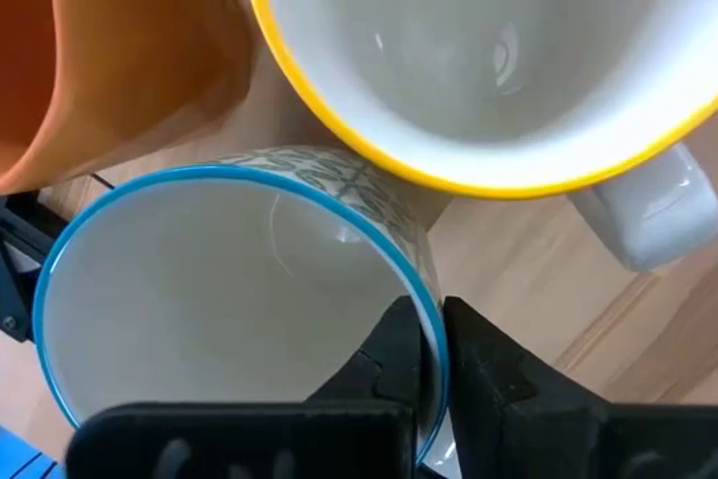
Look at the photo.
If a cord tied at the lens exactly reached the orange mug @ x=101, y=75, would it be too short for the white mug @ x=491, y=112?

Yes

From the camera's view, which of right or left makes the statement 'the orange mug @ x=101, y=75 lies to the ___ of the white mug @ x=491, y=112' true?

Left

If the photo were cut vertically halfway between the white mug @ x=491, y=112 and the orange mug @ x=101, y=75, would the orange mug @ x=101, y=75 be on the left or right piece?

Left

